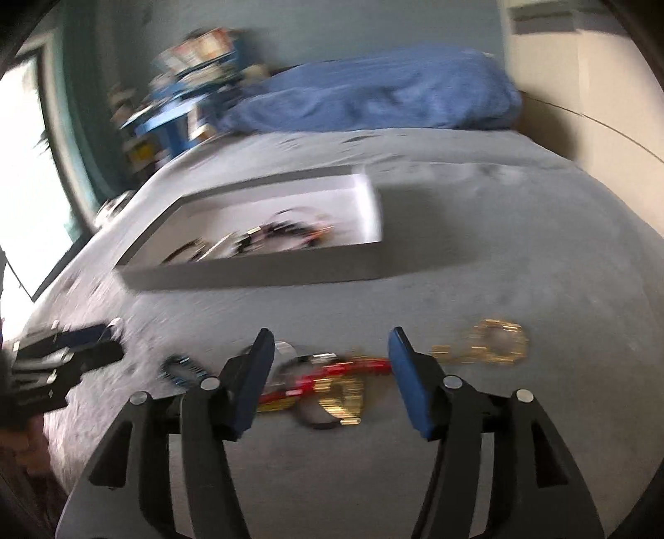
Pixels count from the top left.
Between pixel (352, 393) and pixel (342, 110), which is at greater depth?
pixel (342, 110)
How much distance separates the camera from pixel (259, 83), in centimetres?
108.3
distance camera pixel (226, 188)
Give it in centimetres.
36.0
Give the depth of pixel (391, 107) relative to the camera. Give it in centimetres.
79.3
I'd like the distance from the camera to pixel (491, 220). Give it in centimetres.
25.7
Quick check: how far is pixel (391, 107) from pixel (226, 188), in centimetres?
76.2
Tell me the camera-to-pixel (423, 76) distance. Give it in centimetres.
74.2
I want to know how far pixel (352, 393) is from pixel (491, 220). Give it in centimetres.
25.4
